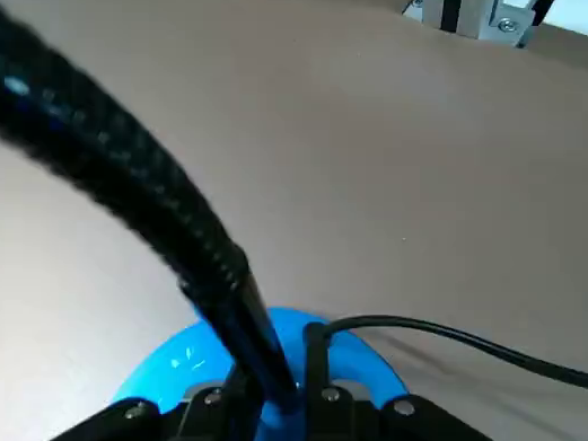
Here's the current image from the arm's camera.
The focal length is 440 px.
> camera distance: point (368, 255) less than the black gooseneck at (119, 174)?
no
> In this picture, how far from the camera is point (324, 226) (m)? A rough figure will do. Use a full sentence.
The camera sees point (324, 226) at a depth of 0.23 meters.
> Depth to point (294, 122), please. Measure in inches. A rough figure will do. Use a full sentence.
The distance between the lens and point (294, 122) is 10 inches.
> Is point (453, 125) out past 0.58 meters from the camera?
no
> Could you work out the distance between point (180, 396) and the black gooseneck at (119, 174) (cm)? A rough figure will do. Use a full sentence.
The actual distance between point (180, 396) and the black gooseneck at (119, 174) is close to 15 centimeters.
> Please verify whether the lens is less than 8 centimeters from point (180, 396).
no
